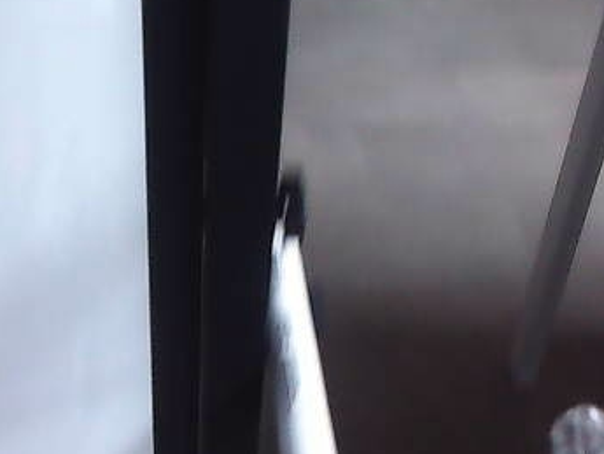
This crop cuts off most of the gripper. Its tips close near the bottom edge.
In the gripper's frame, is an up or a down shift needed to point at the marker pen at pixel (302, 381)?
down
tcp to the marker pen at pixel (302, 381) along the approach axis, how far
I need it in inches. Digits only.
4.2
